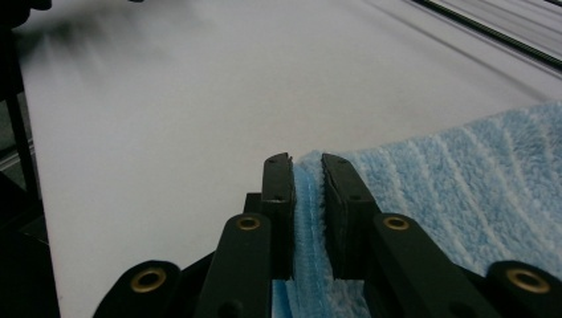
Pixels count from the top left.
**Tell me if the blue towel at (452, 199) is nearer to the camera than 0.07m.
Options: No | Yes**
No

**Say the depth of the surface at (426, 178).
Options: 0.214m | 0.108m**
0.108m

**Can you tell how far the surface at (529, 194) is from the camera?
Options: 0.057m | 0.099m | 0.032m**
0.099m

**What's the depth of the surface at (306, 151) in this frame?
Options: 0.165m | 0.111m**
0.165m

